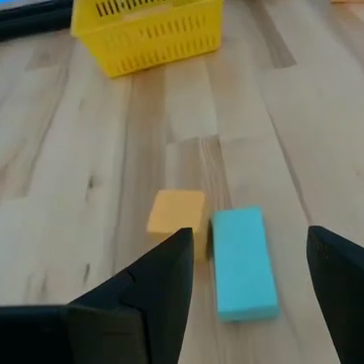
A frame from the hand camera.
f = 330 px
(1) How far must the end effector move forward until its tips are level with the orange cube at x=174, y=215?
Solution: 67 millimetres.
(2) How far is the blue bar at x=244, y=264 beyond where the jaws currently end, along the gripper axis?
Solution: 50 millimetres.
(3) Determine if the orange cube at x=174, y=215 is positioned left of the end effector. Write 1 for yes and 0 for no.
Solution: 1
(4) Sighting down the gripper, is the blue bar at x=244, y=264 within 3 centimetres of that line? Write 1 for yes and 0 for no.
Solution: 0
